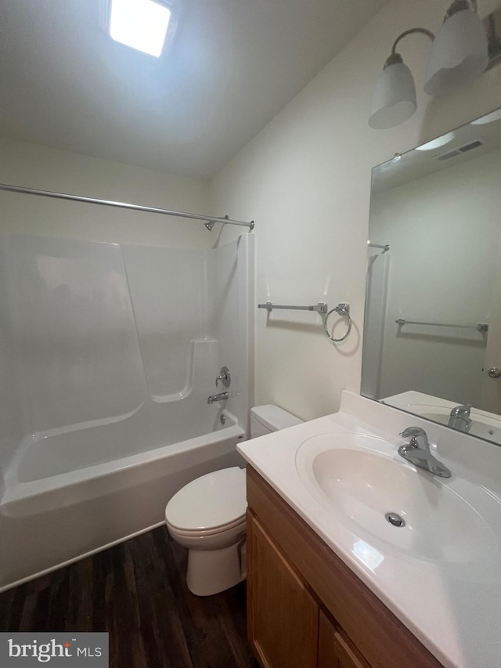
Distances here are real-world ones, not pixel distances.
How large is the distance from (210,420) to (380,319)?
1.77 meters

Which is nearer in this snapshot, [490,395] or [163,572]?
[490,395]

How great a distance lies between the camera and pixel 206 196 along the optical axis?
2.40 meters

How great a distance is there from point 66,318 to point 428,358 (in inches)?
88.0

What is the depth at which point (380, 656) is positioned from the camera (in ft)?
1.55

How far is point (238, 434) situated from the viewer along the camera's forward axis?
70.6 inches

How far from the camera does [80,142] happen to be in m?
1.73

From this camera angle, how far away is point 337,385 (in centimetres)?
123

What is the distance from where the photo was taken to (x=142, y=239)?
2170 mm

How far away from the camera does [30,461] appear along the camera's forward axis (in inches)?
64.8

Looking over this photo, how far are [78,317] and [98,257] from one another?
48 cm

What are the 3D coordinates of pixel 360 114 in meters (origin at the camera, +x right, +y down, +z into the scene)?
(0.45, -0.90, 1.05)

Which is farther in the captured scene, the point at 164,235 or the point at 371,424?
the point at 164,235

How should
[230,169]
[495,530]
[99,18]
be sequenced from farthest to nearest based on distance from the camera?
1. [230,169]
2. [99,18]
3. [495,530]

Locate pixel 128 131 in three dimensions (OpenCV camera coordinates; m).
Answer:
(-0.77, -1.27, 1.62)

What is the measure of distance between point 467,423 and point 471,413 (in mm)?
34

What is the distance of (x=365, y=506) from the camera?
0.81 meters

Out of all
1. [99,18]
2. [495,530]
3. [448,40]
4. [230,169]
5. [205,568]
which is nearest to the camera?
[495,530]

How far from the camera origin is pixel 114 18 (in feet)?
3.10

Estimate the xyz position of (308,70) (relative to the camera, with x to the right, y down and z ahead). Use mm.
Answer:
(269, -1215, 1188)

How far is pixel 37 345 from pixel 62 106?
1.47 m

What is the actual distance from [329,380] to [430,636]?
0.92 metres

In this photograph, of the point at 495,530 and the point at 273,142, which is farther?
the point at 273,142
